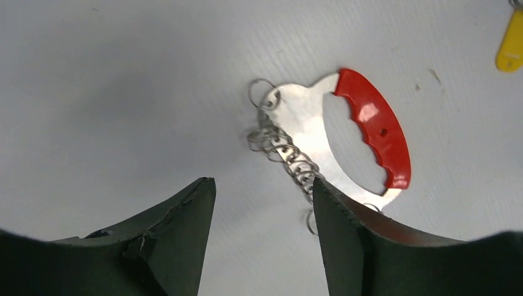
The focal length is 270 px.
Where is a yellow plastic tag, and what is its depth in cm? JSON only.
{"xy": [509, 60], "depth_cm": 20.8}
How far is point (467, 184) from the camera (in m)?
0.24
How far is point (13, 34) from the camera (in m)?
0.16
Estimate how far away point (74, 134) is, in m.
0.18
